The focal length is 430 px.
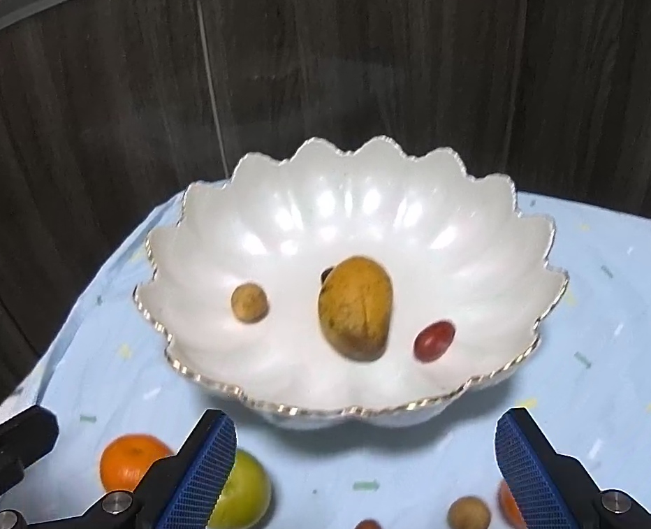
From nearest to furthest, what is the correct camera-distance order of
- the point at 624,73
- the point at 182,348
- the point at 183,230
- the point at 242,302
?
the point at 182,348
the point at 242,302
the point at 183,230
the point at 624,73

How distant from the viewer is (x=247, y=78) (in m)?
0.47

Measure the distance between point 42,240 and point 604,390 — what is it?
637 mm

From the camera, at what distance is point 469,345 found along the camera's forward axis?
262 mm

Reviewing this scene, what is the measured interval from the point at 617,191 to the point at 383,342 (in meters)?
0.40

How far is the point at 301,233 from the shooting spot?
37.5 centimetres

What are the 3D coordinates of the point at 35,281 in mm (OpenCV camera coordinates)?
(-421, 16, 522)

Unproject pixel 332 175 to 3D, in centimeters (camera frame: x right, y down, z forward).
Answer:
(0.6, -8.1, 38.5)

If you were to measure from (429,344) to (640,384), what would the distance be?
158 mm

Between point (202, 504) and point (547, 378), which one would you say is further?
point (547, 378)

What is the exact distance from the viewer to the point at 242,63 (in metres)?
0.46

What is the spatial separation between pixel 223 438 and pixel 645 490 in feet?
0.78

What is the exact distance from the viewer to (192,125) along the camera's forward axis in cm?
48.3

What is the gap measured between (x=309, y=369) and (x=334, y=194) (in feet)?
0.57

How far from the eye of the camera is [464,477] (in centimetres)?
20.7

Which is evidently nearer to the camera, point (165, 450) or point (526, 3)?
point (165, 450)

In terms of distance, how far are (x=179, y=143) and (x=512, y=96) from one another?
48.2 cm

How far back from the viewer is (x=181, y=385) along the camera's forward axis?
0.890ft

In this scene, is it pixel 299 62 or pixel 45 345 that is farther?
pixel 45 345

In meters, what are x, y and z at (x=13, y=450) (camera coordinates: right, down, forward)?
(-0.102, 0.055, 0.101)

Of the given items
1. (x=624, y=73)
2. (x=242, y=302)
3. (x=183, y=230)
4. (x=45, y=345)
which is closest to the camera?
(x=242, y=302)

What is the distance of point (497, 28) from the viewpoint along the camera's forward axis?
0.51 meters

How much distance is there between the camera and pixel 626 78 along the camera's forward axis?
0.38 m
